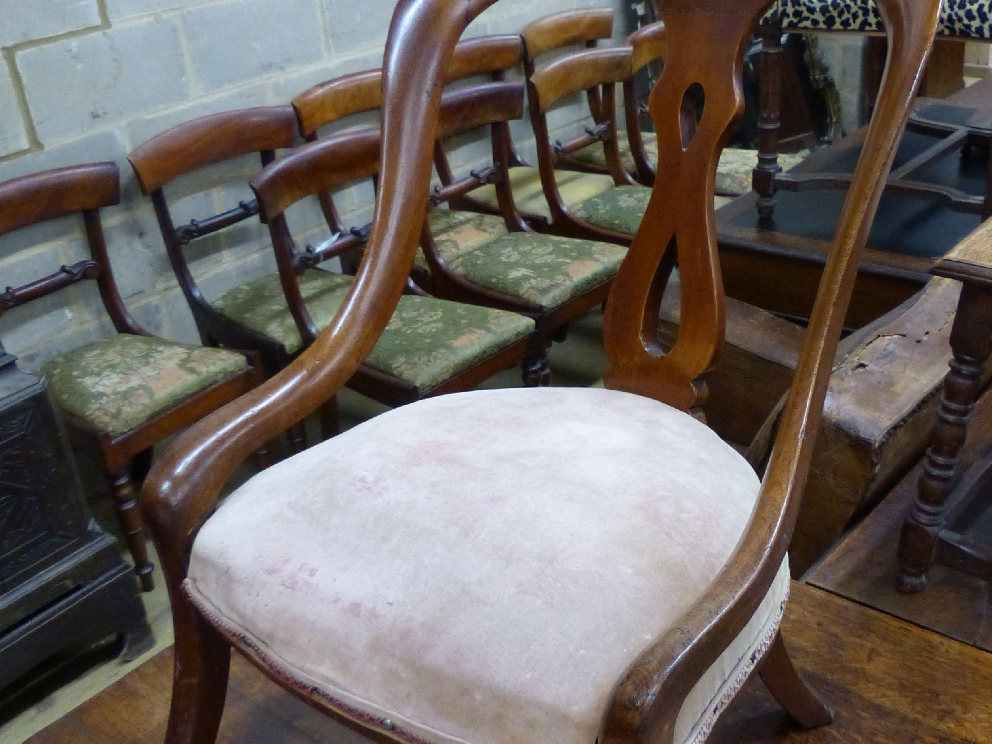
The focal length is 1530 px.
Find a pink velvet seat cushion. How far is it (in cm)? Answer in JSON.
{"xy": [489, 569], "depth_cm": 111.1}
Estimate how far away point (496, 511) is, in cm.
116.6
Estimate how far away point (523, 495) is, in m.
1.183
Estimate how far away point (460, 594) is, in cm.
110.1
